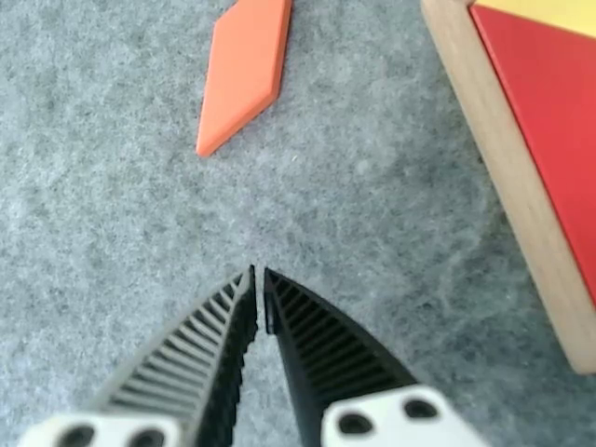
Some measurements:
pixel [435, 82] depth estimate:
5.2 inches
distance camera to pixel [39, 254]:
6.9 inches
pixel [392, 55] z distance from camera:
5.4 inches
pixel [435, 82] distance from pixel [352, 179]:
1.5 inches
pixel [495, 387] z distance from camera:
5.0 inches
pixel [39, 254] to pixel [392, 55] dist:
6.2 inches
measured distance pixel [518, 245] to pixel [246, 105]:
3.8 inches
